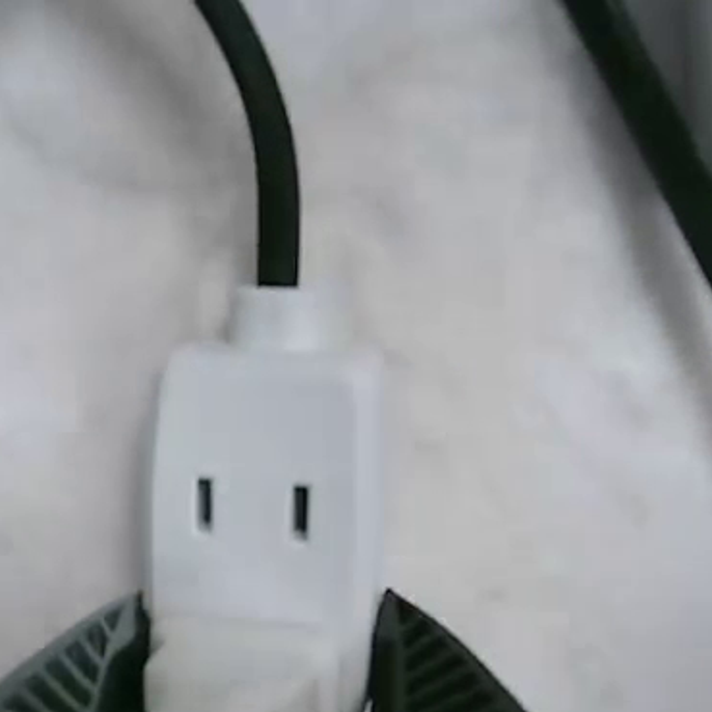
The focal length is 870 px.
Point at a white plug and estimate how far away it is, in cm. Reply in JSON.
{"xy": [261, 593], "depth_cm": 11.2}
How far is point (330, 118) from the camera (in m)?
0.12
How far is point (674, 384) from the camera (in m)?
0.12
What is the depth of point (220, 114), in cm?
11.8
